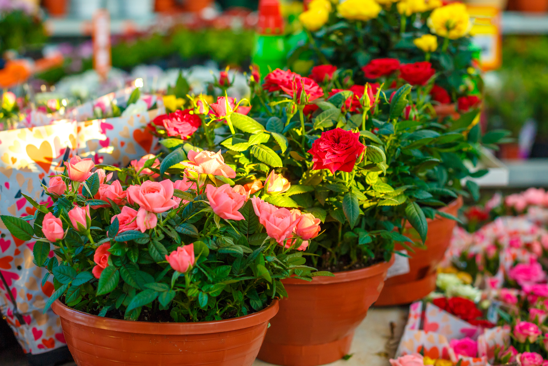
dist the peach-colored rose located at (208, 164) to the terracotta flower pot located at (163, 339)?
17.2 cm
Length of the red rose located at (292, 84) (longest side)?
6.6 cm
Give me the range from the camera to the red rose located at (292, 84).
78.3 cm
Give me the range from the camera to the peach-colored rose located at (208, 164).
69.7 cm
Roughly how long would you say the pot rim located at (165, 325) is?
20.4 cm
